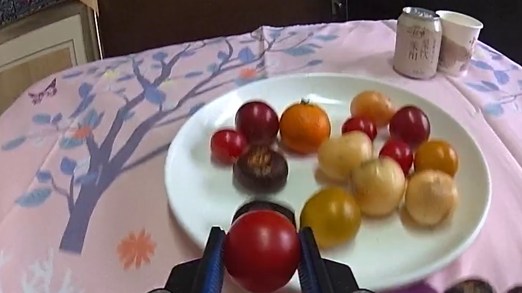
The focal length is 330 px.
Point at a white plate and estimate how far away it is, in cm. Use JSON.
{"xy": [201, 190], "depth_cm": 24.6}
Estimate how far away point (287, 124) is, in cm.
27.1
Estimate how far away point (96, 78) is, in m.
0.460
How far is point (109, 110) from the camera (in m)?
0.376
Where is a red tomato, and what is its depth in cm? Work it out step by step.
Pixel: (262, 250)
Endpoints: (225, 251), (299, 251)
Apparent span = 299 - 225 = 74 px
Physical span ≈ 2.6 cm
Distance = focal length · physical span / apparent span = 330 · 2.6 / 74 = 11.6 cm
